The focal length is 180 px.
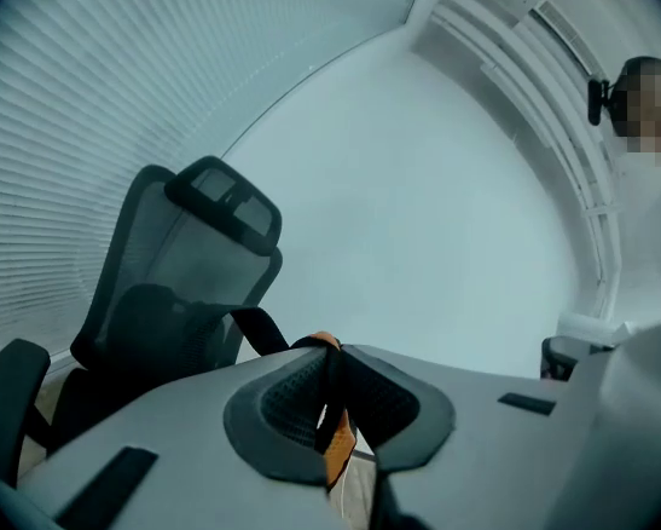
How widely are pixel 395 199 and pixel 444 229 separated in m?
0.314

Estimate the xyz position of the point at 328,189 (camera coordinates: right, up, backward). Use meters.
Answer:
(-0.011, 0.338, -0.774)

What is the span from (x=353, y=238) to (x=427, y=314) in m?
0.551

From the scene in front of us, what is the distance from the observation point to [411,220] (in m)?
0.834

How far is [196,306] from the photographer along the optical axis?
17.42 inches

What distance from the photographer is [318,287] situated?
2.662 feet

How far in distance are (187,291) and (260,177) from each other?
0.517 metres

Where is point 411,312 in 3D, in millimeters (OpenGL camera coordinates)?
(406, -244, -863)

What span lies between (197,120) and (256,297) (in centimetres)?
58.4

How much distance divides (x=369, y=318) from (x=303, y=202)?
2.014 feet

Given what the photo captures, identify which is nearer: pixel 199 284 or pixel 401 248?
pixel 199 284

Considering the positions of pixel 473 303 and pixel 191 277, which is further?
pixel 473 303

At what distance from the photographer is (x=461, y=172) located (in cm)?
85.2

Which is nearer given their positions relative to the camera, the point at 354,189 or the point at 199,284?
the point at 199,284

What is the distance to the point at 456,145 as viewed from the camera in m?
0.844

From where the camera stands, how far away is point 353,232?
808mm

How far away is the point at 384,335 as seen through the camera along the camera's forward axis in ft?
2.818

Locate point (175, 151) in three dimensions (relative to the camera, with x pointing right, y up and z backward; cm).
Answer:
(-44.9, 32.0, -37.7)

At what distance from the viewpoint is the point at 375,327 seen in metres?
0.851

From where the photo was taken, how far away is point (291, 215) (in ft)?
2.483

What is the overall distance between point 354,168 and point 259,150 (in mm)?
432
